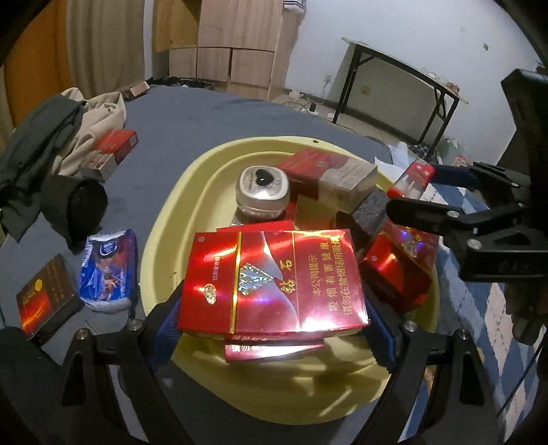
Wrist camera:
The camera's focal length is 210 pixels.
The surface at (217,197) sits 19.5 cm from the camera.
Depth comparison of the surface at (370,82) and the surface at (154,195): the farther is the surface at (370,82).
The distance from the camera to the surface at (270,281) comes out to 9.2 cm.
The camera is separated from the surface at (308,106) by 145.8 cm.
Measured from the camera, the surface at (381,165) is 27.7 cm away.
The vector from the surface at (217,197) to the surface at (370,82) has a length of 184.3 cm.
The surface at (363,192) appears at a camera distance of 16.0 cm.
